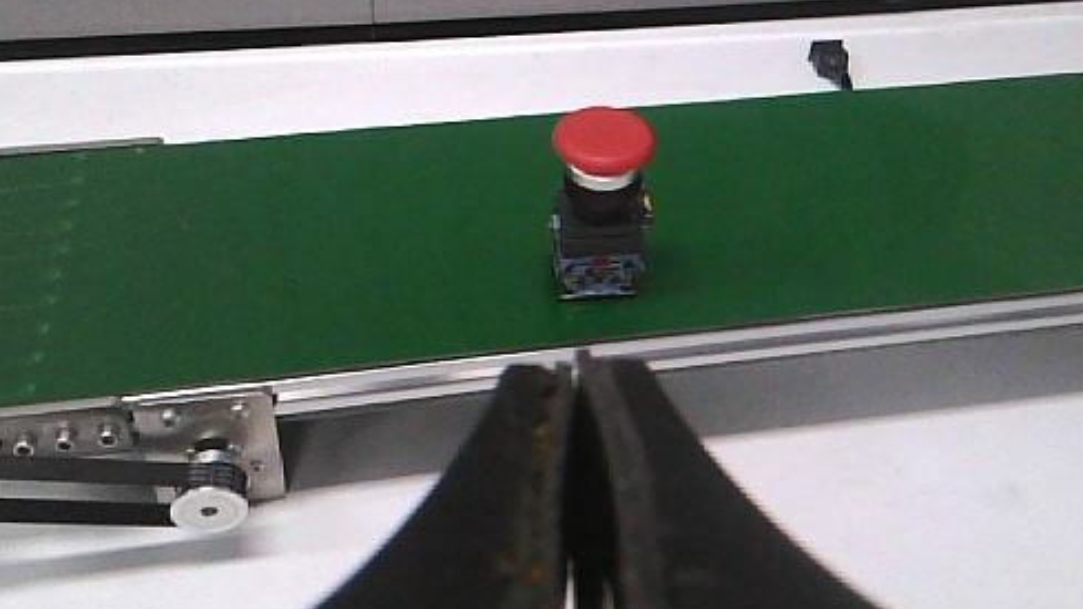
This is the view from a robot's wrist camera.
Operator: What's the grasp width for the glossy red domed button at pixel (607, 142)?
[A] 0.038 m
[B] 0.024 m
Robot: A
